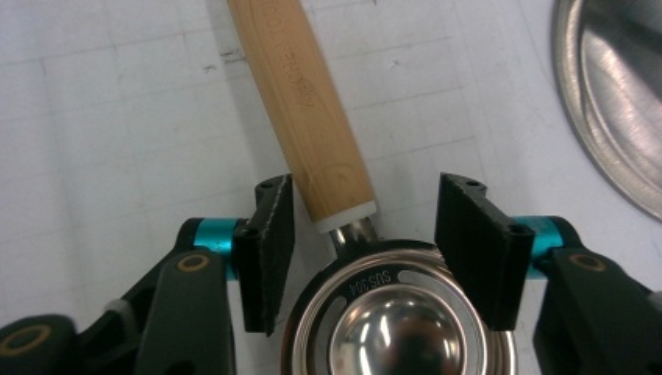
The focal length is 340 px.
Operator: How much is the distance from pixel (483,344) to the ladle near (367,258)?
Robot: 0.045 metres
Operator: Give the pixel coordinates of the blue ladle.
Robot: I can't tell, because I don't see any blue ladle.
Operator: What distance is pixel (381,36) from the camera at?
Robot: 0.124 metres
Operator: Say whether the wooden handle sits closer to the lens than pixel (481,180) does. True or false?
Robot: true
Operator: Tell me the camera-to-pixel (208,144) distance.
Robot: 0.116 metres
